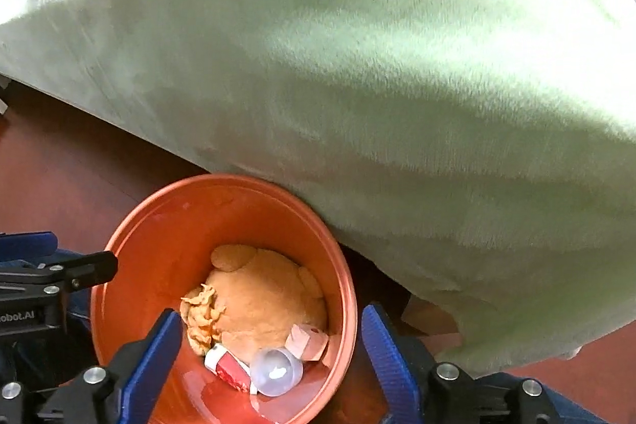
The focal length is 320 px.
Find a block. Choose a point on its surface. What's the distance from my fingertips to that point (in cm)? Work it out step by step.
Where the fingertips would meet: pixel (274, 320), depth ≈ 12.9 cm
Block: pixel (307, 340), depth ≈ 36.4 cm
Forward = object depth − fingertip depth = 36.4 − 12.9 = 23.5 cm
Right of the fingertips ≈ 4.2 cm
Down from the fingertips ≈ 9.2 cm
Straight-line distance = √(forward² + right² + down²) = √(23.5² + 4.2² + 9.2²) = 25.6 cm
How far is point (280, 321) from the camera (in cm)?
38.3
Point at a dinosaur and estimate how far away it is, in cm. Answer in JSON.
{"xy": [201, 316], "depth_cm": 38.2}
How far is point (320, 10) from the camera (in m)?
0.093
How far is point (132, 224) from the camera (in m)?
0.287
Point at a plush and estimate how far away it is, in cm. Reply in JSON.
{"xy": [264, 292], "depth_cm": 39.1}
